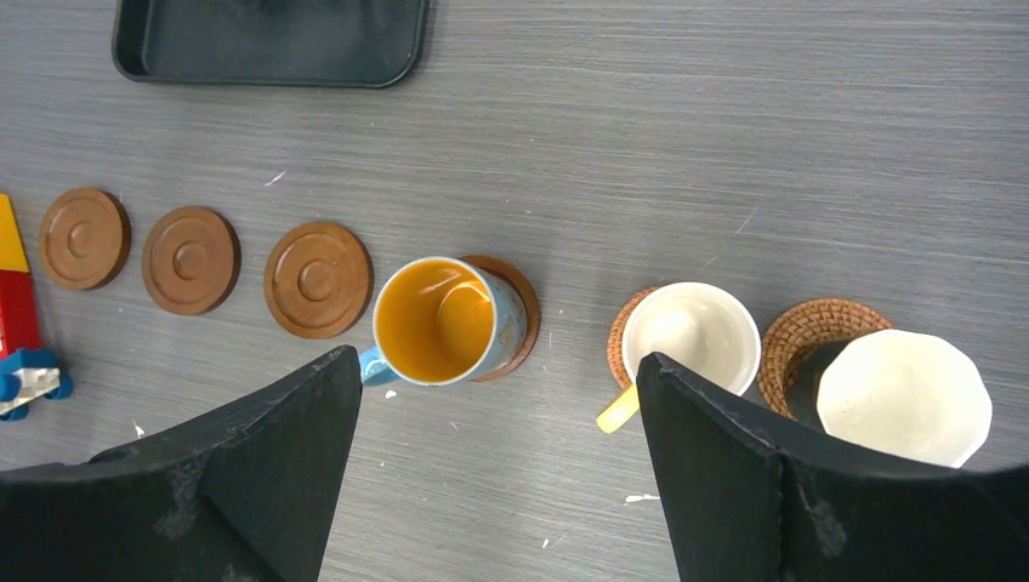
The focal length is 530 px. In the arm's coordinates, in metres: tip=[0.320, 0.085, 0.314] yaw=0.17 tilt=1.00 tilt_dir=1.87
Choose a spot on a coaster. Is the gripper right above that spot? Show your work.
Coaster: at (319, 263)
Where the gripper would land: (577, 358)
Gap right in the picture ≈ -0.237 m
Gap up in the picture ≈ 0.089 m
Picture right, in the arm's axes = (cos(yaw), sin(yaw)) = (cos(0.17), sin(0.17)) = (0.986, 0.169)
Picture up, in the arm's axes = (-sin(yaw), cos(yaw)) = (-0.169, 0.986)
Move = gap right × picture right + gap up × picture up = -0.237 × (0.986, 0.169) + 0.089 × (-0.169, 0.986) = (-0.249, 0.048) m
New position = tip + move = (0.320, 0.085) + (-0.249, 0.048) = (0.071, 0.133) m
Distance to move = √((-0.249)² + 0.048²) = 0.254 m
Lined up (within 0.02 m)? 0.254 ≥ 0.02, so no
